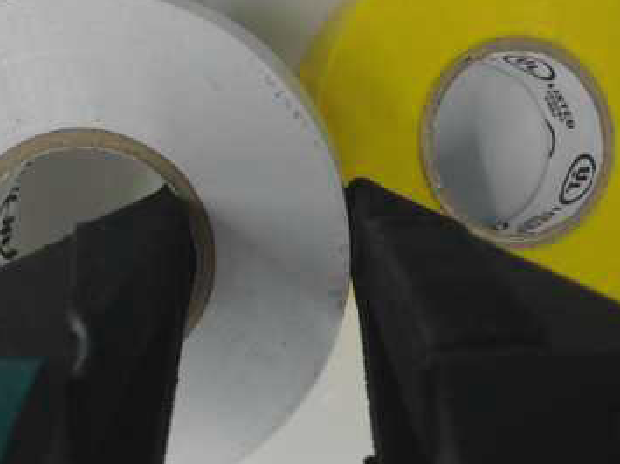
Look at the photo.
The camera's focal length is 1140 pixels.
Along the camera's viewing axis, pixel (329, 442) is 20.9 cm out.
Pixel (82, 454) appears at a camera distance of 9.9 cm.
From where the picture was taken, pixel (82, 121) is about 14.9 cm away.
Taking depth into account, pixel (329, 442) and pixel (547, 339) are 11.9 cm apart.
The camera's distance to pixel (364, 75) is greater than its distance to pixel (510, 379) by 10.1 cm.
Looking at pixel (547, 339) and pixel (158, 0), the one further back is pixel (158, 0).
Measured in 3D, the distance from pixel (82, 121) to pixel (364, 75) is 5.6 cm.
